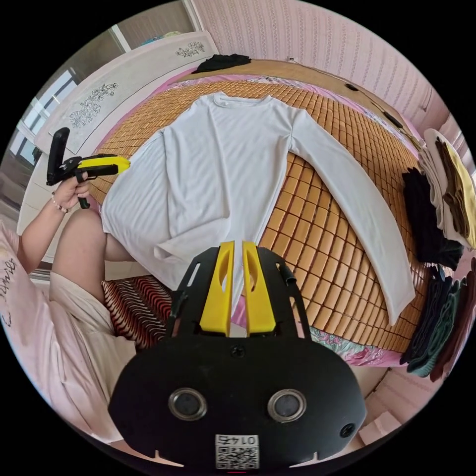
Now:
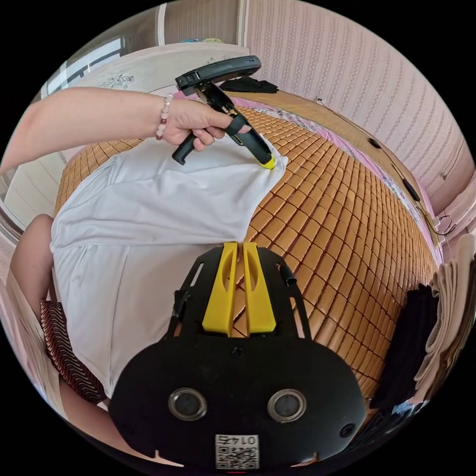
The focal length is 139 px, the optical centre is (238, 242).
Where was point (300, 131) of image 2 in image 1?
[291, 90]
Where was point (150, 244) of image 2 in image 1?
[241, 161]
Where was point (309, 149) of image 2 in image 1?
[304, 101]
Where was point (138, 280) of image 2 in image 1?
[243, 180]
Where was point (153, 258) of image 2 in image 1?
[248, 166]
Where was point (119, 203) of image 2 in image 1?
[194, 151]
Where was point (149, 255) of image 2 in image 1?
[244, 166]
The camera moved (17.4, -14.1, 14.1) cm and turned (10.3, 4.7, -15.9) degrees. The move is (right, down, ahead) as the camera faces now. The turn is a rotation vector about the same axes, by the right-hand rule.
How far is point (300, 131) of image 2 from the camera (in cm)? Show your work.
In image 1: (291, 90)
Lens distortion: too large to triangulate
Depth ≈ 41.0 cm
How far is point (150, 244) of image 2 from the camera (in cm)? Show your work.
In image 1: (241, 161)
Lens distortion: too large to triangulate
Depth ≈ 20.4 cm
